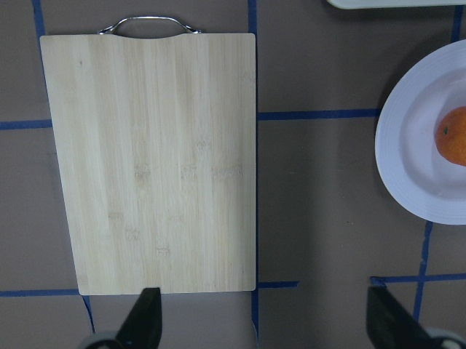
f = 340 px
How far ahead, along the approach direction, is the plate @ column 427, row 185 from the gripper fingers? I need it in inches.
Around 10.7 inches forward.
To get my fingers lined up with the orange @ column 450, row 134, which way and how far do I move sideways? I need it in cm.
24.4 centimeters to the right, more or less.
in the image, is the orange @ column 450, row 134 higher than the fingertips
Yes.
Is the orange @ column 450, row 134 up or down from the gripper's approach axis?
Shift up.
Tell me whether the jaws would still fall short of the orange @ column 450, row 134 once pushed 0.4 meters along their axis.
No
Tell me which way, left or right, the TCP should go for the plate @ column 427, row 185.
I'm going with right.
